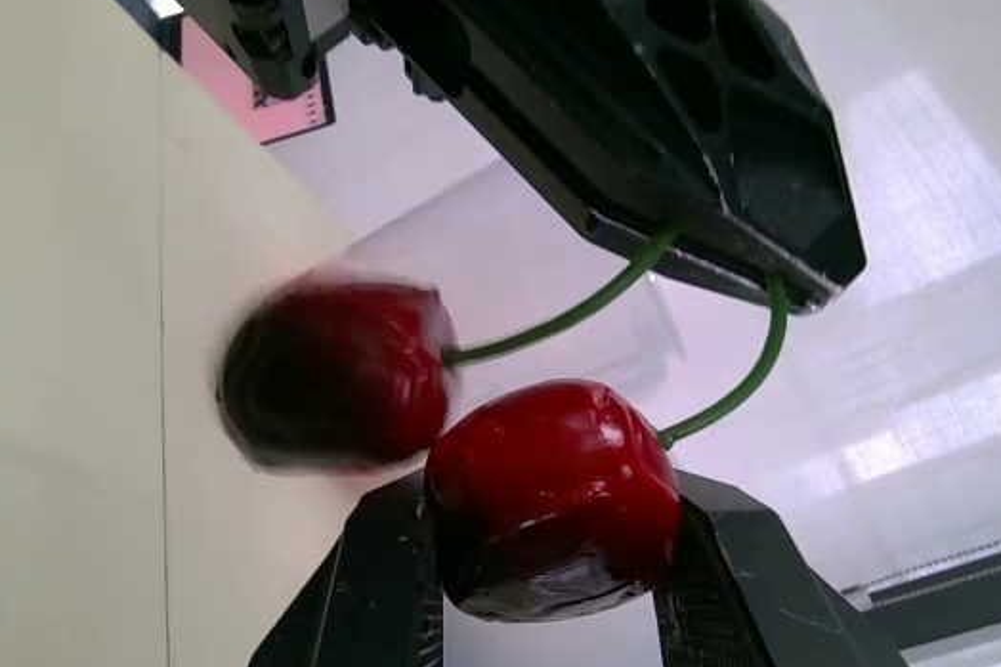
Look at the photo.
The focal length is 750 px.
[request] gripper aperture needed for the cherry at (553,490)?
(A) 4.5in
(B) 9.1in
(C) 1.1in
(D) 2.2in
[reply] C
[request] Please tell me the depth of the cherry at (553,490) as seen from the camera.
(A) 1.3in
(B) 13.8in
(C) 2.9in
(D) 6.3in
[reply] C
